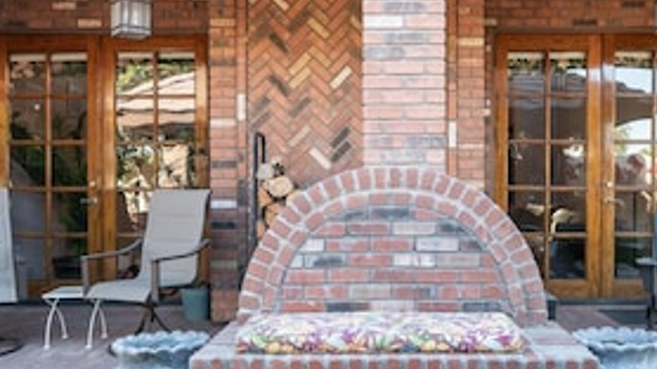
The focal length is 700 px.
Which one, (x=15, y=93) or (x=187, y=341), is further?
(x=15, y=93)

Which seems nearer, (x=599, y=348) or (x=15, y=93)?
(x=599, y=348)

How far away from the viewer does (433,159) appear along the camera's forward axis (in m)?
3.46

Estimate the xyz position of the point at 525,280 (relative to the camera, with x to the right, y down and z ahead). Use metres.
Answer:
(0.96, 0.46, 3.29)

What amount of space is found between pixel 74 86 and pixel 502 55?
12.1 ft

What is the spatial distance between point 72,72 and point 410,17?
3.79m

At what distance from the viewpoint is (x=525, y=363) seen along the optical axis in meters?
2.65

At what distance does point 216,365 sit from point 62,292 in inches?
94.3

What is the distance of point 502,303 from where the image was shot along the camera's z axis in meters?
3.27

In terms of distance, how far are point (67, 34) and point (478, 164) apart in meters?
3.64

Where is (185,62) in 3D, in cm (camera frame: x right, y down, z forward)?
(-119, -104, 611)

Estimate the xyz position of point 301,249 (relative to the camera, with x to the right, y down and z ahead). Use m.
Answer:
(-0.12, 0.31, 3.39)

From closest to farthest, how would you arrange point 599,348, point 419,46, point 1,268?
1. point 599,348
2. point 419,46
3. point 1,268

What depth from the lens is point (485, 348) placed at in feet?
8.97

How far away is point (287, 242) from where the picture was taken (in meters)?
3.39

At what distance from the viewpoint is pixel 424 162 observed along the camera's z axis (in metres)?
3.47

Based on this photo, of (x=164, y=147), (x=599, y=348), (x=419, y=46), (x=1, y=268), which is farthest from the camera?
(x=164, y=147)

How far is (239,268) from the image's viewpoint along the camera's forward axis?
538cm

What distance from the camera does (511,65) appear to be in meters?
5.85

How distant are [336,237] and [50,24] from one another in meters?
3.93

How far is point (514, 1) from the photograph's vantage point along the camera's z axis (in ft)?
18.6

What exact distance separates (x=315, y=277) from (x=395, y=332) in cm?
64
